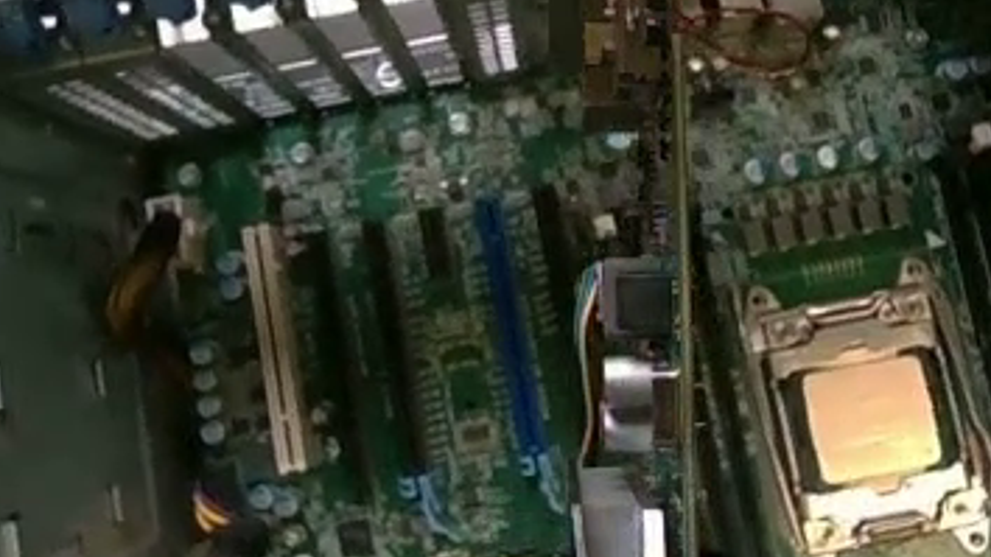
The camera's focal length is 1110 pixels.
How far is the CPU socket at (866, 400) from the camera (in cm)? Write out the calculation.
True span ~ 8.2 cm
Opposite edges: (848, 300), (892, 540)
Apparent span = sqrt((892 - 848)**2 + (540 - 300)**2) = 244 px
Distance = focal length * true span / apparent span = 1110 * 8.2 / 244 = 37.3 cm
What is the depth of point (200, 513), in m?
0.35
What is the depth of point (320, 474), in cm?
38.5
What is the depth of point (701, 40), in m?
0.40
